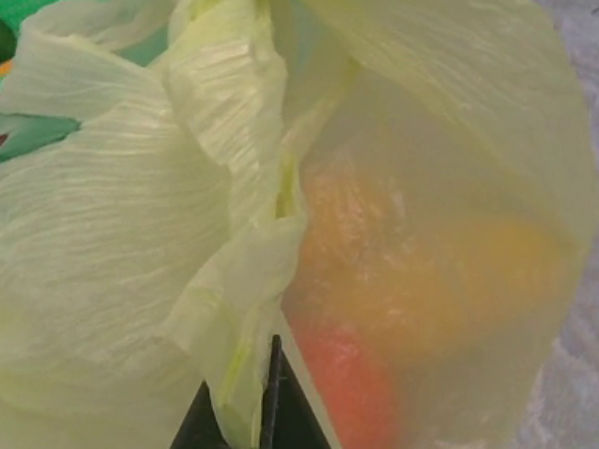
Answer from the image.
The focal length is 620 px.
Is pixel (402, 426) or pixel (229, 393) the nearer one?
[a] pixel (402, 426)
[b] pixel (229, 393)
[b]
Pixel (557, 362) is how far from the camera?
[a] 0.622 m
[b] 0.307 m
[b]
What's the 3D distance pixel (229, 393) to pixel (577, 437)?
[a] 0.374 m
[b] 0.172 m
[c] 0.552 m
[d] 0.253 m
[d]
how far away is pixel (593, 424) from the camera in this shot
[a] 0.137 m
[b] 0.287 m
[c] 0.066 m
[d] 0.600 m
[b]
